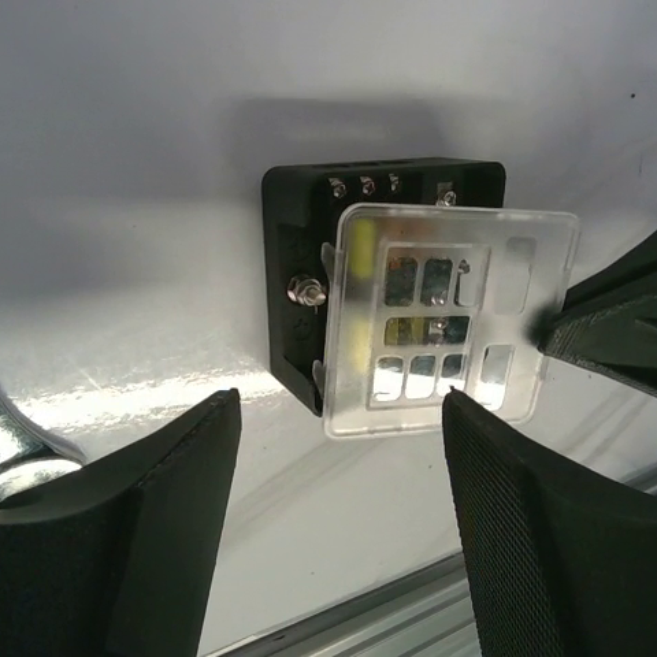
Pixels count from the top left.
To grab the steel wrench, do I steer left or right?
left

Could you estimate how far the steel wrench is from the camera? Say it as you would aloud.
seventeen centimetres

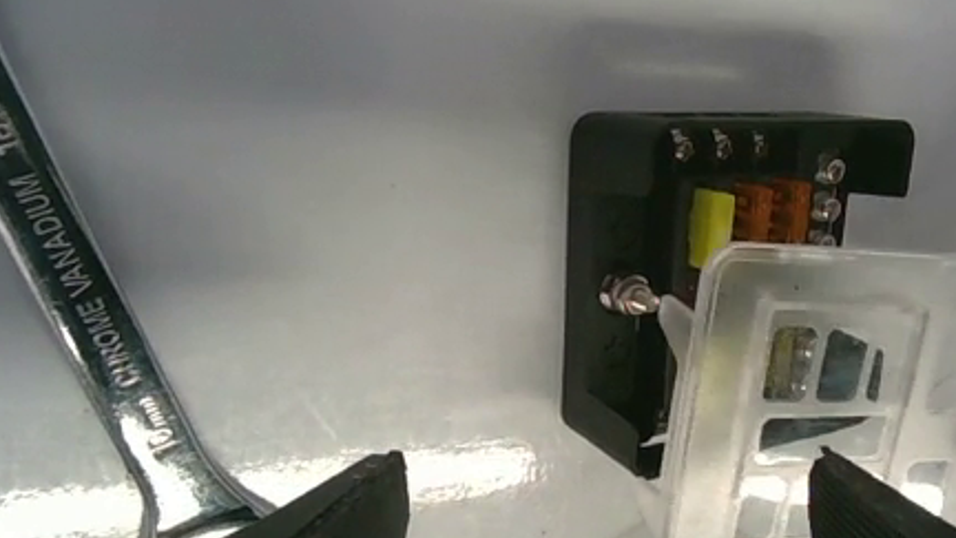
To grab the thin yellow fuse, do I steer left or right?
right

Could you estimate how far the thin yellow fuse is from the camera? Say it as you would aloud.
twenty centimetres

